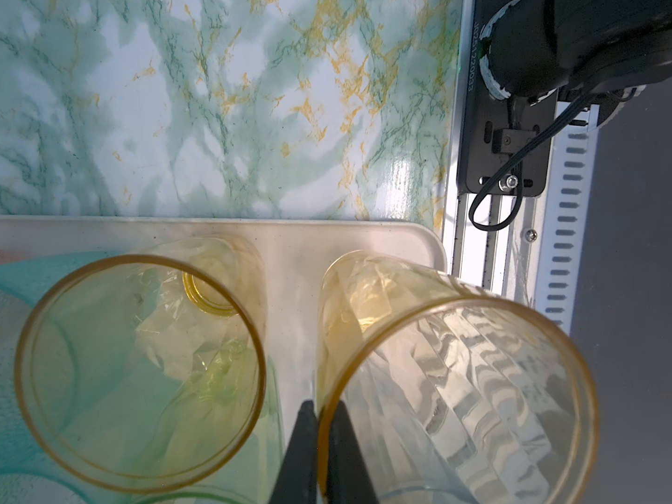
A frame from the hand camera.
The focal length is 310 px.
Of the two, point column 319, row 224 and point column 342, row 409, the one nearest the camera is point column 342, row 409.
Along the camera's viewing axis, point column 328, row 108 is 24 centimetres out.
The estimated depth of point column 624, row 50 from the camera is 14 centimetres.
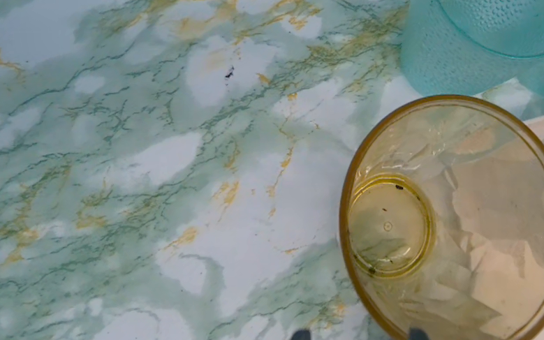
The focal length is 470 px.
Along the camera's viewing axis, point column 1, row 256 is 30 centimetres out.
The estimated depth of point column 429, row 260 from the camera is 28 centimetres.
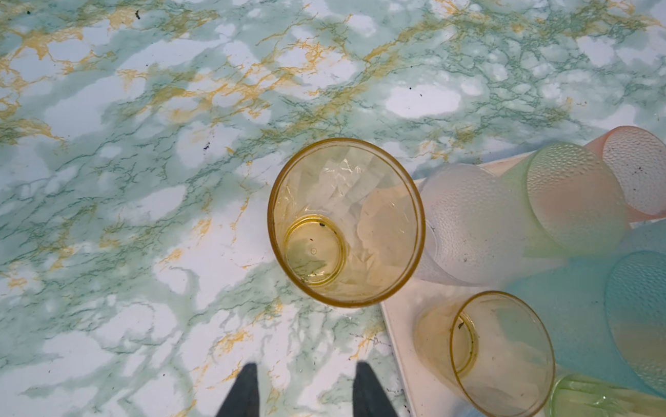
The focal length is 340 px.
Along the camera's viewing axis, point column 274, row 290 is 30 centimetres out.
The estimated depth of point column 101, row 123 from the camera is 30 centimetres.
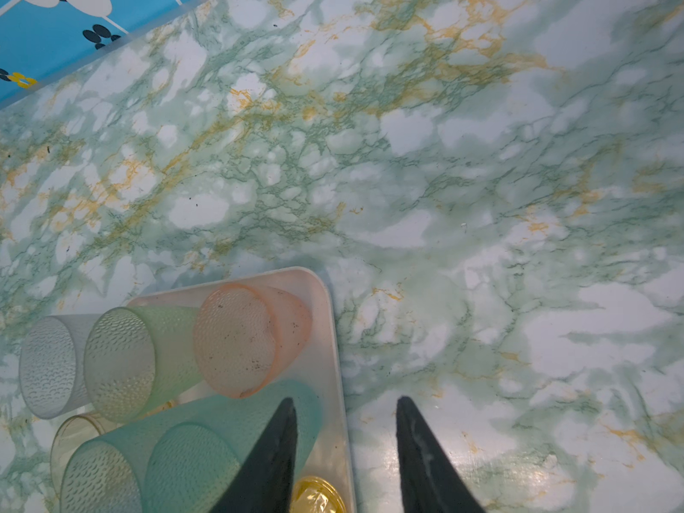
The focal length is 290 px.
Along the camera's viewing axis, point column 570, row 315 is 21 centimetres out.
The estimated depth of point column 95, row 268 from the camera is 38 centimetres.
